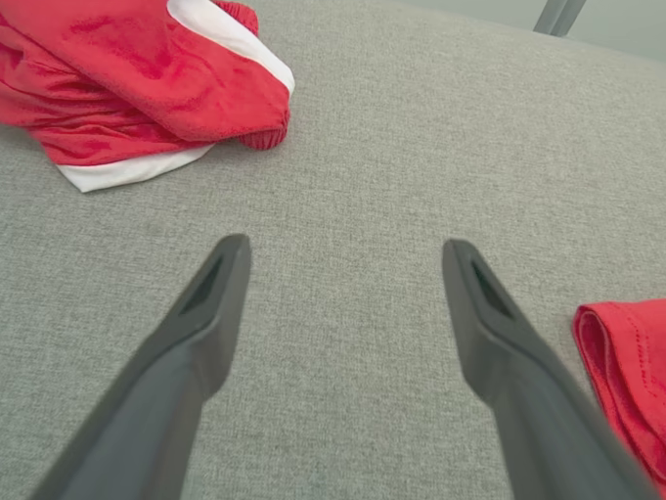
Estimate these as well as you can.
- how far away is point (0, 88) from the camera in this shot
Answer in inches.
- 8.6 in
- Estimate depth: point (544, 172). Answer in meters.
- 0.292 m
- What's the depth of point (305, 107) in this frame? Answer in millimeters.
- 293 mm
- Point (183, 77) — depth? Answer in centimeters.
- 23.3 cm
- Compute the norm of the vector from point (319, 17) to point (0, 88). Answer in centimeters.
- 24.1 cm
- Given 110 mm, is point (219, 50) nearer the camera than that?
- No
